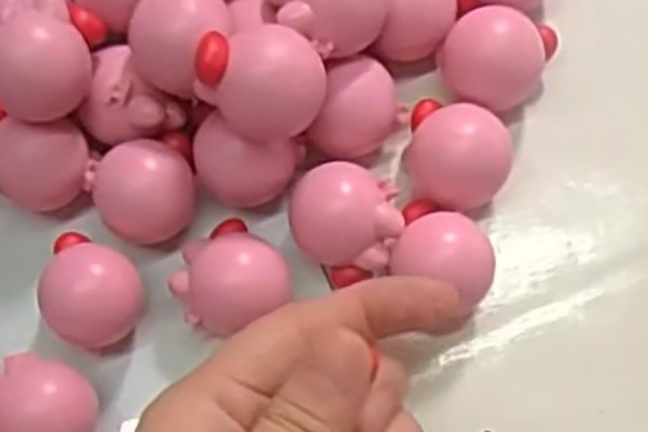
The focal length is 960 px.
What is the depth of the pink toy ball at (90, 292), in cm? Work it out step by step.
Edges: (41, 275), (140, 318)
Real size ≈ 3.1 cm
Size in pixels = √((140 − 41)² + (318 − 275)²) = 108 px
Distance = focal length × real size / size in pixels = 960 × 3.1 / 108 = 27.6 cm
